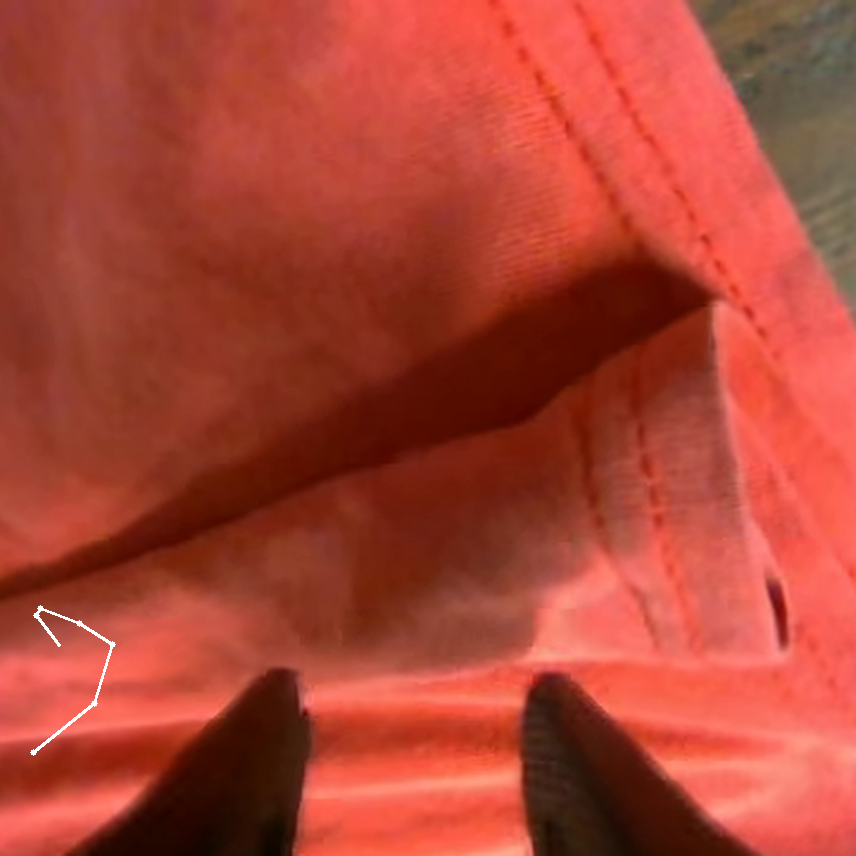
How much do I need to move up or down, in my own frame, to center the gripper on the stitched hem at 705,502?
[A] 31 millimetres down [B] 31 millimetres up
B
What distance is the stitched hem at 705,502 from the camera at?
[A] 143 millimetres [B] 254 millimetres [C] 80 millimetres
C
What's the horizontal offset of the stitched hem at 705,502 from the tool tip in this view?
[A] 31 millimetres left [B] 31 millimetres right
B
